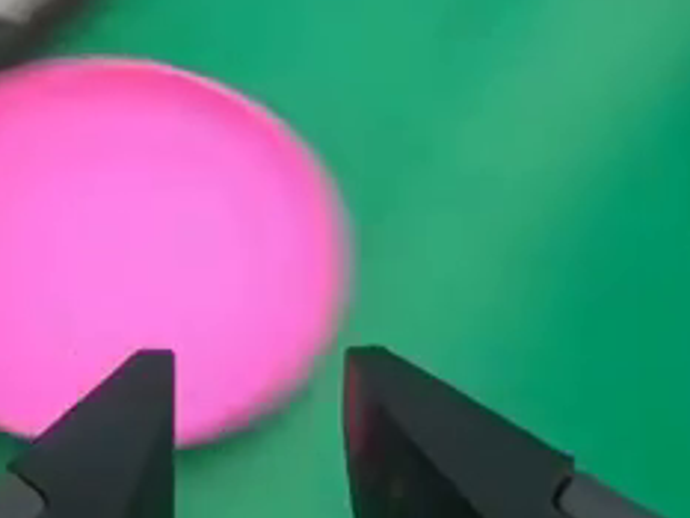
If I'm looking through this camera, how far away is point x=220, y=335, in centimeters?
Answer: Roughly 40.7 cm
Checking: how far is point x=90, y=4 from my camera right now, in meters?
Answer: Roughly 0.499 m
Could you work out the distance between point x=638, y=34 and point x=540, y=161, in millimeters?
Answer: Roughly 119 mm
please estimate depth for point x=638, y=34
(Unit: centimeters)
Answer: Roughly 56.7 cm
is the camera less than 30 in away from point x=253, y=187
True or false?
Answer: True
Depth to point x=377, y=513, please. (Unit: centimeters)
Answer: Roughly 10.0 cm
